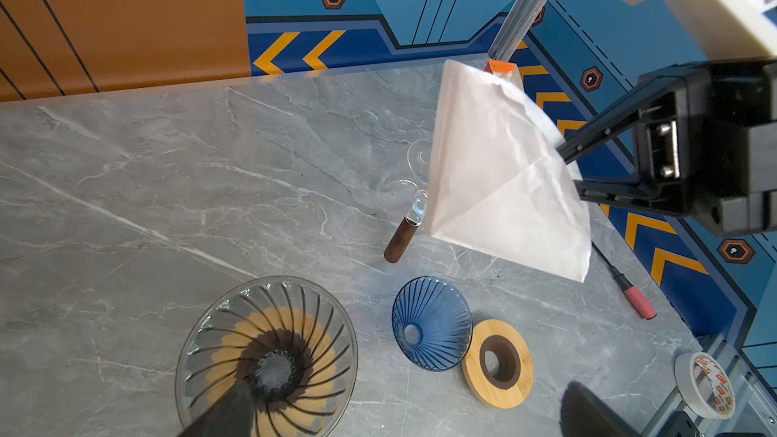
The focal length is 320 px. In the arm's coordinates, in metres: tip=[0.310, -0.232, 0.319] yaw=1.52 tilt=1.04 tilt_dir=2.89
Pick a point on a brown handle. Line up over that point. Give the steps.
Brown handle: at (402, 241)
Where the gripper would land: (315, 419)
Gap right in the image ≈ 0.075 m
Gap up in the image ≈ 0.178 m
Image right, in the arm's axes = (cos(yaw), sin(yaw)) = (cos(1.52), sin(1.52)) = (0.051, 0.999)
Image up, in the arm's axes = (-sin(yaw), cos(yaw)) = (-0.999, 0.051)
Move = gap right * image right + gap up * image up = 0.075 * (0.051, 0.999) + 0.178 * (-0.999, 0.051) = (-0.174, 0.084) m
New position = tip + move = (0.310, -0.232) + (-0.174, 0.084) = (0.136, -0.148) m
Distance to move = sqrt((-0.174)^2 + 0.084^2) = 0.193 m
Lined up before moving (within 0.02 m)? 0.193 >= 0.02, so no
